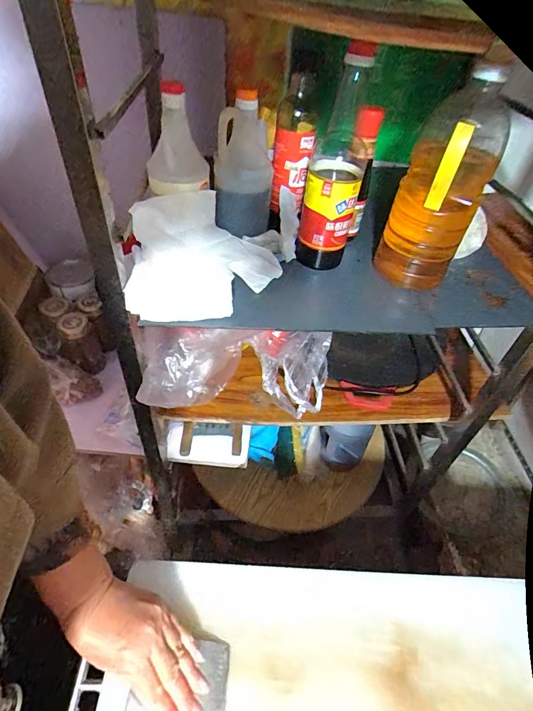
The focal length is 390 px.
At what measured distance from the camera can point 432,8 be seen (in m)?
0.286

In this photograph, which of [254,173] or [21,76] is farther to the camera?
[21,76]

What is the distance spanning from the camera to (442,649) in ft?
1.471

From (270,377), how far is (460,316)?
0.419m

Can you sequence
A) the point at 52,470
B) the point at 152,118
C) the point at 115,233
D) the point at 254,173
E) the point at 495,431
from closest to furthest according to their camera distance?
the point at 52,470 → the point at 115,233 → the point at 254,173 → the point at 152,118 → the point at 495,431

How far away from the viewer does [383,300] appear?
55.9 centimetres

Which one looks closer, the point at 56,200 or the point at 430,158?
the point at 430,158

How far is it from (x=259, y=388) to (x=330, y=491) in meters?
0.357

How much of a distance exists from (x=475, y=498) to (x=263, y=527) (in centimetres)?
55.5

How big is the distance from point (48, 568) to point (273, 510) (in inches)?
27.07

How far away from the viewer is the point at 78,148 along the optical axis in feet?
1.221

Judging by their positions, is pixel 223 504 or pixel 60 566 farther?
pixel 223 504

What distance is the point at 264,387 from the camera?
844 mm

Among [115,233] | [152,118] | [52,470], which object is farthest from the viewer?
[152,118]

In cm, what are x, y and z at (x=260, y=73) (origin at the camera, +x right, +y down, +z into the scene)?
(-1.1, -51.2, 70.5)

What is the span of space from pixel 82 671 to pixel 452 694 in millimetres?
395

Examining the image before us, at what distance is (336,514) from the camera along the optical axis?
1006mm

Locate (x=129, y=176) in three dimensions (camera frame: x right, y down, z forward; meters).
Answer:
(-0.306, -0.401, 0.867)

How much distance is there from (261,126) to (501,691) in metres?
0.756

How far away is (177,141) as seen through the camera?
51.5 cm

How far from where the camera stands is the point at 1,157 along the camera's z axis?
87.2cm

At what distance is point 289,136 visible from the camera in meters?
0.562

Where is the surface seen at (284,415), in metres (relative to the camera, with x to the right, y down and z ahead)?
(0.039, 0.125, 0.811)
